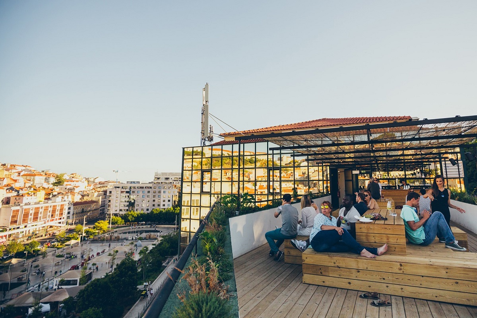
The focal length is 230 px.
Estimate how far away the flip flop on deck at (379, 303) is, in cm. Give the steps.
Endpoints: (370, 304), (390, 302)
Actual size ≈ 23.8 cm
Size in pixels = sqrt((390 - 370)^2 + (304 - 302)^2) = 20 px
Depth = focal length * actual size / size in pixels = 230 * 23.8 / 20 = 273.7 cm
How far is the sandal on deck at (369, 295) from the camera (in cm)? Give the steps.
Endpoints: (359, 295), (378, 295)
Actual size ≈ 25.8 cm
Size in pixels = 378 - 359 = 19 px
Depth = focal length * actual size / size in pixels = 230 * 25.8 / 19 = 312.3 cm
